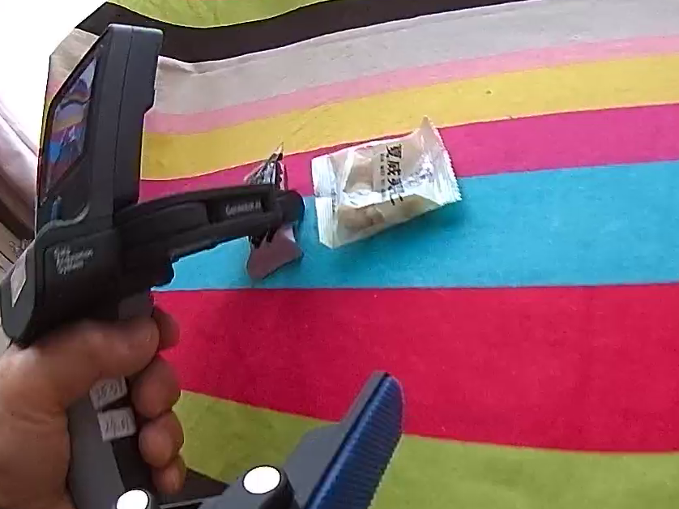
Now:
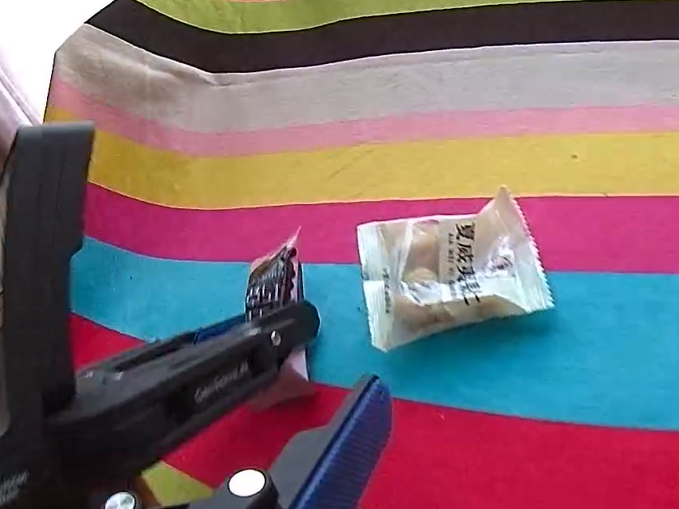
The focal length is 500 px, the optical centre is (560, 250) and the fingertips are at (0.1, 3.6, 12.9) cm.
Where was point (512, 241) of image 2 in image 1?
[432, 157]
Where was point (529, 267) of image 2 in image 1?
[444, 174]
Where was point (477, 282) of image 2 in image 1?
[402, 188]
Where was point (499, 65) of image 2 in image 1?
[432, 29]
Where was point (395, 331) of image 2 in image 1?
[339, 232]
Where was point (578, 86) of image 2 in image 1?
[497, 38]
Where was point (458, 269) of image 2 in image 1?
[388, 180]
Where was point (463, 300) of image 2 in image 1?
[390, 200]
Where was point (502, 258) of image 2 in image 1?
[424, 171]
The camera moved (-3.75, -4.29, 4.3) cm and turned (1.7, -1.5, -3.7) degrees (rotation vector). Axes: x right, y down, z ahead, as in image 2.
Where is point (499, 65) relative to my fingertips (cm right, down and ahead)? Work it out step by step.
In image 1: (432, 29)
Lens distortion: too large to triangulate
Estimated depth ~ 31.1 cm
Right of the camera ~ -4.0 cm
Down from the camera ~ -12.2 cm
From the fingertips = (right, down, depth) - fingertips = (-4.0, -12.2, 31.1) - (0.1, 3.6, 12.9) = (-4.1, -15.8, 18.2) cm
Is that point where the fingertips would close? no
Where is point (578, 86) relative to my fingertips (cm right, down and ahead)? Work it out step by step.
In image 1: (497, 38)
Lens distortion: too large to triangulate
Estimated depth ~ 28.8 cm
Right of the camera ~ 1.1 cm
Down from the camera ~ -9.8 cm
From the fingertips = (right, down, depth) - fingertips = (1.1, -9.8, 28.8) - (0.1, 3.6, 12.9) = (1.0, -13.4, 15.9) cm
Is that point where the fingertips would close? no
